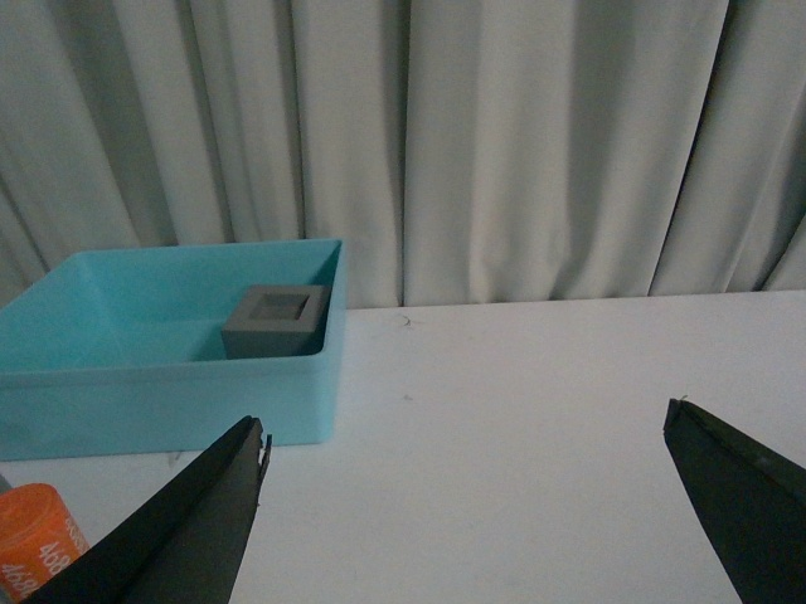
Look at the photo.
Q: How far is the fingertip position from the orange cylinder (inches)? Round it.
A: 12in
